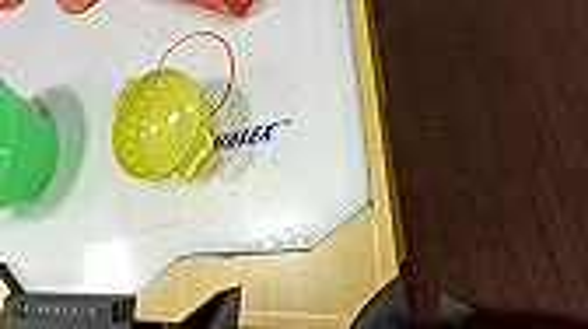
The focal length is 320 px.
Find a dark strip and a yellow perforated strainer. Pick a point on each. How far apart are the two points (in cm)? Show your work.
Dark strip: pixel (54, 309), depth ≈ 36.8 cm
Yellow perforated strainer: pixel (162, 124), depth ≈ 36.8 cm
Difference in the image plane ≈ 25.2 cm
Depth difference = 36.8 − 36.8 = 0.0 cm
Distance = √(difference in the image plane² + depth difference²) = √(25.2² + 0.0²) = 25.2 cm
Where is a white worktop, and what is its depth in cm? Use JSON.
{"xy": [288, 78], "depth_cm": 32.6}
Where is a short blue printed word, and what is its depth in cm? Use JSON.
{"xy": [253, 134], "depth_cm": 33.1}
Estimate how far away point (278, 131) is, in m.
0.320
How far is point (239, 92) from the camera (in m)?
0.350
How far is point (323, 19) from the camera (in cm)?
32.0
